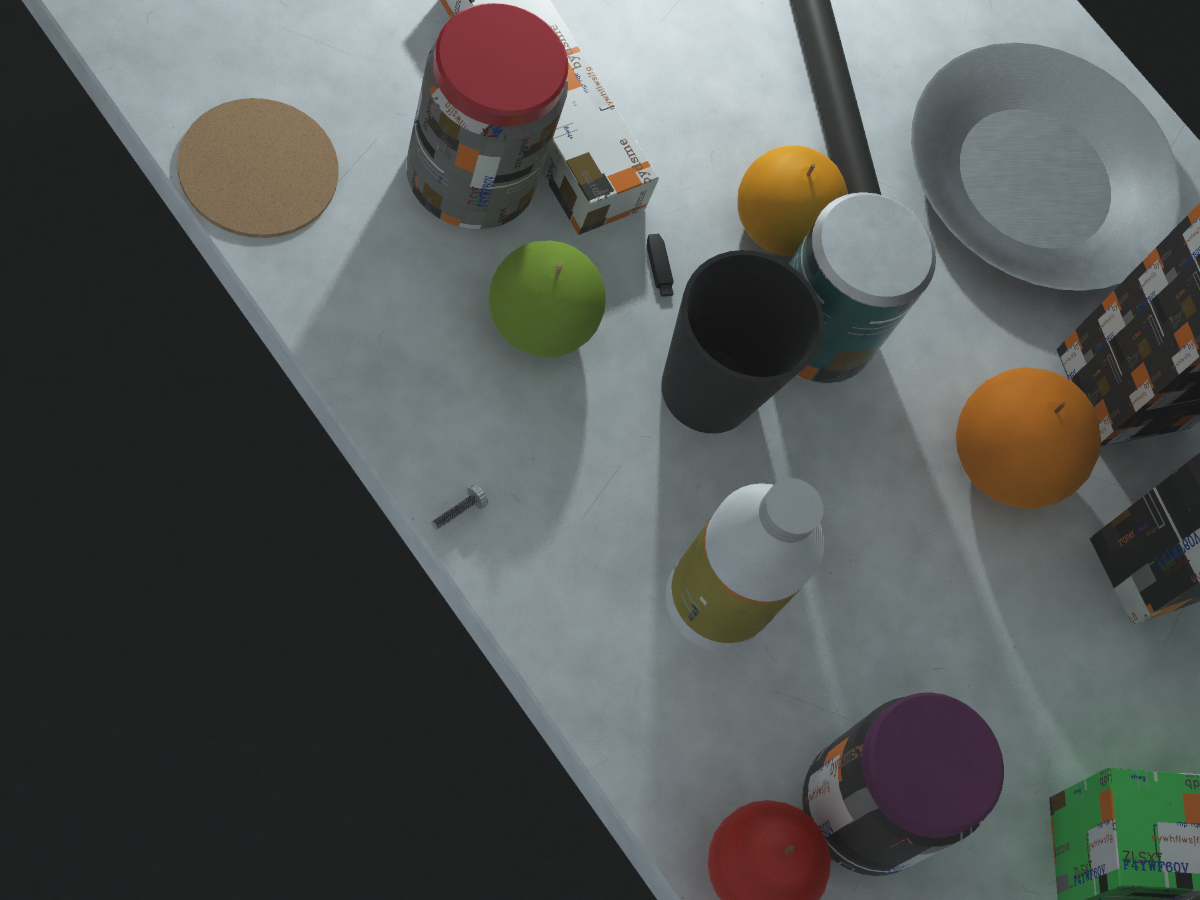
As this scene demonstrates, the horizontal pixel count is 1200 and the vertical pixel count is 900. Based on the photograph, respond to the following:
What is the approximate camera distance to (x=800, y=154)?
3.614ft

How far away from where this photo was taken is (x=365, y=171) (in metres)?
1.104

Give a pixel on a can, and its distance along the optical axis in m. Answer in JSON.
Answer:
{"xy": [862, 278], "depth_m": 1.015}

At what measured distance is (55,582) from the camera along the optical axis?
1.719 m

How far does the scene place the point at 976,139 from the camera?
47.48 inches

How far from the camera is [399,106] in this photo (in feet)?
3.698

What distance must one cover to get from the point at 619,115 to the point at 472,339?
0.170m

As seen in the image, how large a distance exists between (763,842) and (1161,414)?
385 millimetres

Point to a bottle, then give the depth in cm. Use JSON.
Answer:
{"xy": [747, 563], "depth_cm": 92.8}

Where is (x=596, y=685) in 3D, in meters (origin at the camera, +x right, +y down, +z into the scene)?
(-0.002, 0.131, 1.004)

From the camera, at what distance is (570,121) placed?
1.103 metres

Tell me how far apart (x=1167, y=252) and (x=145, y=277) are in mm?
1152

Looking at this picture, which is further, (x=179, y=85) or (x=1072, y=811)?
(x=179, y=85)

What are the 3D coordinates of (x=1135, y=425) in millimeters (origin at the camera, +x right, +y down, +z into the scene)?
(329, -15, 1112)

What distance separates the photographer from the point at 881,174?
1.183 meters

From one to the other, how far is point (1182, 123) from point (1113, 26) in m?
1.094

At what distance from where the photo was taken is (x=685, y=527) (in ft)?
3.457

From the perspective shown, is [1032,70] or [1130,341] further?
[1032,70]

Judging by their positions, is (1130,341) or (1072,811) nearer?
(1072,811)
